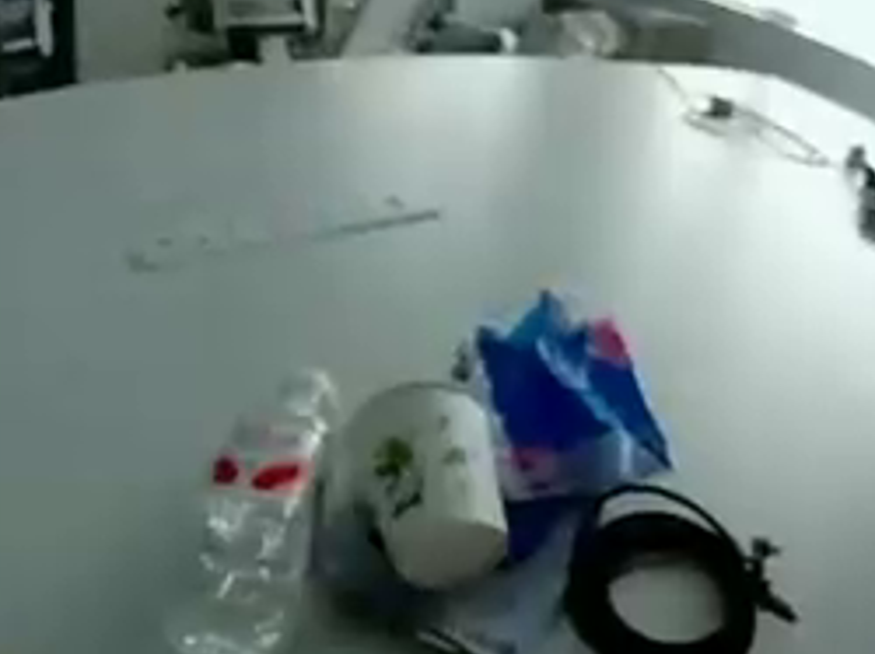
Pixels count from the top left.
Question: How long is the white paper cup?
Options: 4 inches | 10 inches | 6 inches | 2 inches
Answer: 4 inches

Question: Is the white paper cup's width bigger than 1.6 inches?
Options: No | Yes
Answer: Yes

